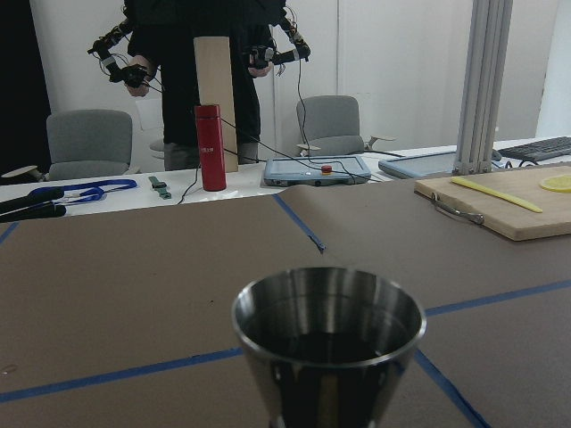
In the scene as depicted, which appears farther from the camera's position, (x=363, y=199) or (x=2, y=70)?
(x=2, y=70)

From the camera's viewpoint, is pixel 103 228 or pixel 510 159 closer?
pixel 103 228

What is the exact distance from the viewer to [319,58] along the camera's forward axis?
2577 mm

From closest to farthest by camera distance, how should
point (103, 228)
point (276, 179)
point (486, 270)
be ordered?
1. point (486, 270)
2. point (103, 228)
3. point (276, 179)

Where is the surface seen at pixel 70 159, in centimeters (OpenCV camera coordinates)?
(-106.6, -28.3, 204.7)

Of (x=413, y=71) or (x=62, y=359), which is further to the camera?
(x=413, y=71)

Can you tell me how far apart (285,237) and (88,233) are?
0.28 metres

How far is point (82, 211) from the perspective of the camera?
0.99 meters

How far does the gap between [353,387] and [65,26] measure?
2.50 m

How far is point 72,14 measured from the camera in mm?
2106

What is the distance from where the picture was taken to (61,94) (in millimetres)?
2195

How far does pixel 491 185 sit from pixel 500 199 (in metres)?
0.08

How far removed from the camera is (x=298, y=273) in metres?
0.21

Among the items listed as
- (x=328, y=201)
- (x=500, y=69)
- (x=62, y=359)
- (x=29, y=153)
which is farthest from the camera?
(x=29, y=153)

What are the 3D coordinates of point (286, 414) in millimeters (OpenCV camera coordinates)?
(0, 80, 167)

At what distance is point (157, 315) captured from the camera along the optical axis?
38.7 cm

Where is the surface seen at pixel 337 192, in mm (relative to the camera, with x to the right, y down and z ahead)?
(91, -43, 728)

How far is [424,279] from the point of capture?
43.4 cm

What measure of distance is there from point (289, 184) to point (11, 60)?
5.635 feet

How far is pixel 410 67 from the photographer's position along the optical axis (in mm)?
2791

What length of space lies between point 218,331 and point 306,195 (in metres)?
0.39

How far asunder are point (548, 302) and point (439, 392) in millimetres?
176

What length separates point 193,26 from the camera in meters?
1.14
